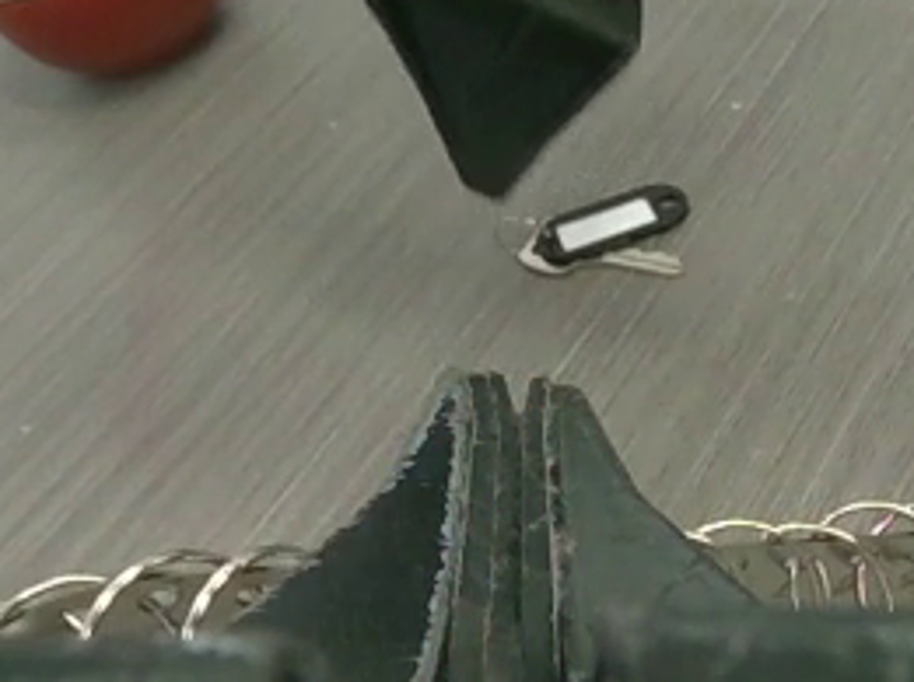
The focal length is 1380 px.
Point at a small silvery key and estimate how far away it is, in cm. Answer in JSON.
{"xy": [597, 236], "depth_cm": 42.2}
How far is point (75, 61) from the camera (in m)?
0.553
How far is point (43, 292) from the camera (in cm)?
48.4
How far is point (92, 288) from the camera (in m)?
0.478
